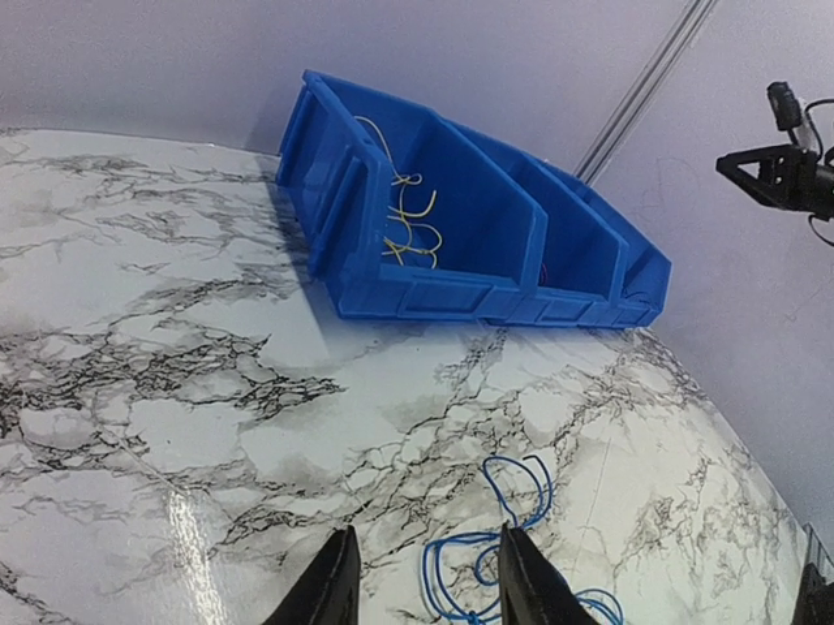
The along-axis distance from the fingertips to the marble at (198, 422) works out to 0.09 metres.
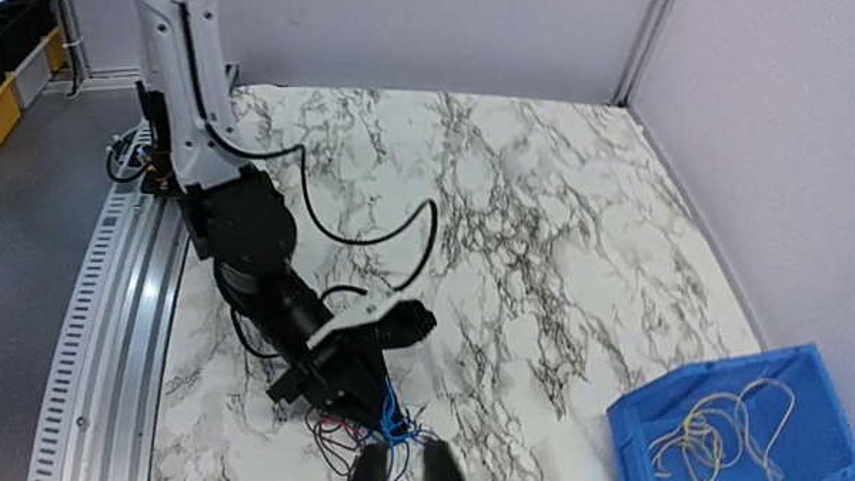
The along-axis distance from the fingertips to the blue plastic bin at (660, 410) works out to 0.22 metres.
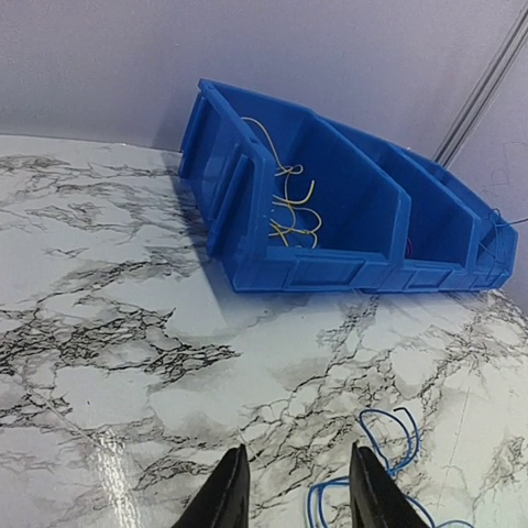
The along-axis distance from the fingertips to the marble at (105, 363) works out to 0.10 metres.
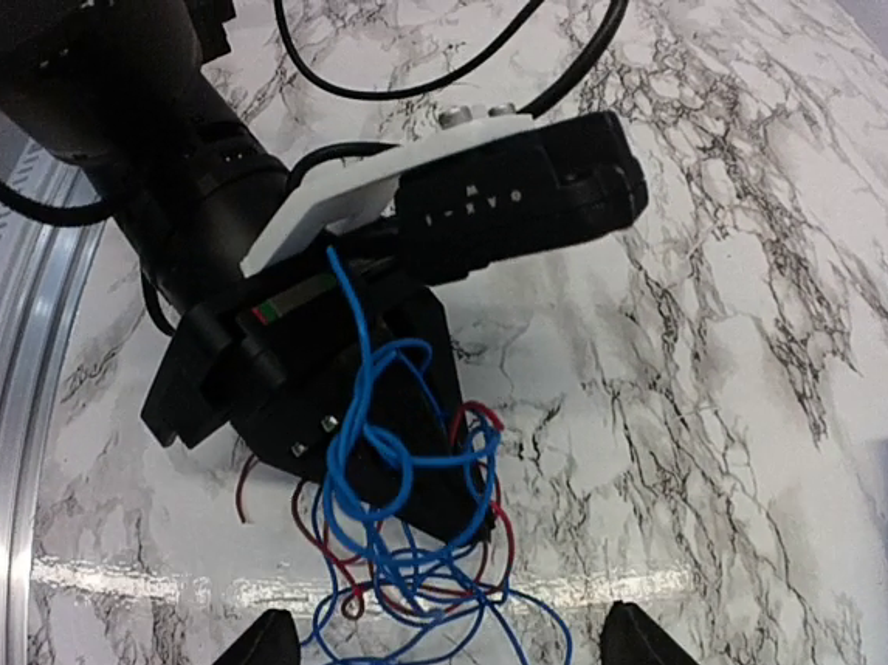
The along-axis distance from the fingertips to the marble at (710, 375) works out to 0.14 metres.
